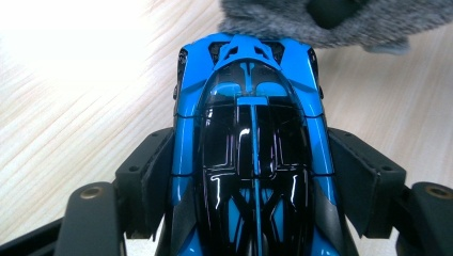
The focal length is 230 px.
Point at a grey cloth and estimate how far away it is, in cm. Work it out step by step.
Pixel: (389, 19)
Endpoints: (219, 27), (436, 27)
Apparent size = 436 − 219 = 217 px
Real size ≈ 11.5 cm
Distance from the camera = focal length × real size / apparent size = 230 × 11.5 / 217 = 12.2 cm
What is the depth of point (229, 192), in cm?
7.1
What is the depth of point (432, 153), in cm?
17.2
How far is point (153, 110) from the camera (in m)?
0.19
